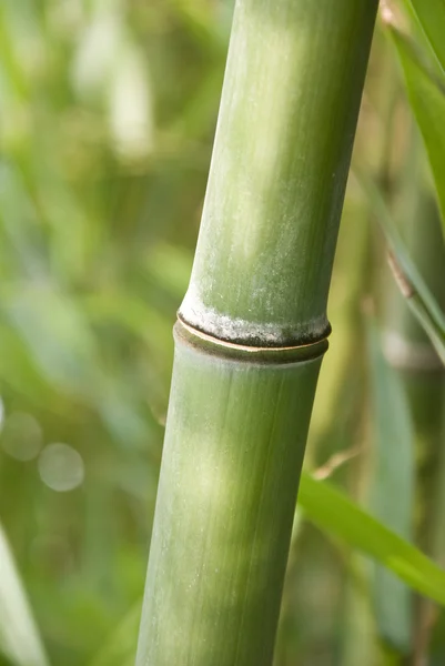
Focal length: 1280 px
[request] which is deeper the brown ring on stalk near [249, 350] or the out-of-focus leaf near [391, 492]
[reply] The out-of-focus leaf, I'd say.
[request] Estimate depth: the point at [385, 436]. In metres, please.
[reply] Its depth is about 0.482 metres.
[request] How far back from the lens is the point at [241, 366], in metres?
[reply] The camera is 0.316 metres from the point at [241, 366].
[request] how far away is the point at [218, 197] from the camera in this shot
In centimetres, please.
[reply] Somewhere near 30.7 centimetres.
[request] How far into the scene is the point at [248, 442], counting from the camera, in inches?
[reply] The depth is 12.7 inches.
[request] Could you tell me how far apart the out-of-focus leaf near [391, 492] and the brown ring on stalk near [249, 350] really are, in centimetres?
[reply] Around 18.5 centimetres, point to point.
